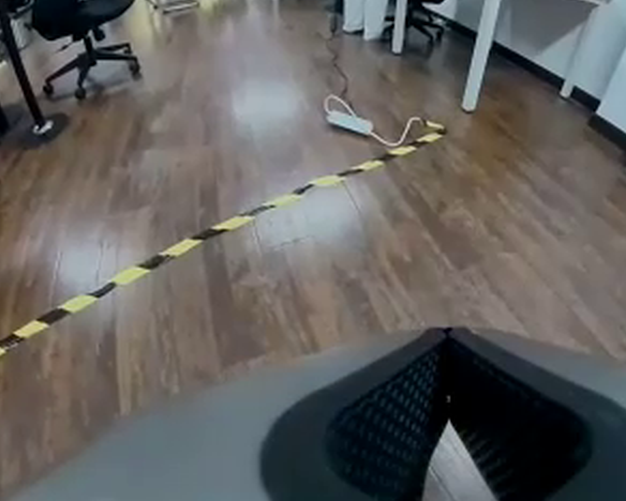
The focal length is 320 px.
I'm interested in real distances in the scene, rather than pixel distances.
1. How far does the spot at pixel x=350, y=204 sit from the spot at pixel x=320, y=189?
0.13 meters
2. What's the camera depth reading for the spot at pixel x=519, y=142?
1.25 meters
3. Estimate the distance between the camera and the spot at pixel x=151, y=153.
1.37 meters
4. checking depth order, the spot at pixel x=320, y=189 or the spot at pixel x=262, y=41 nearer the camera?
the spot at pixel x=320, y=189
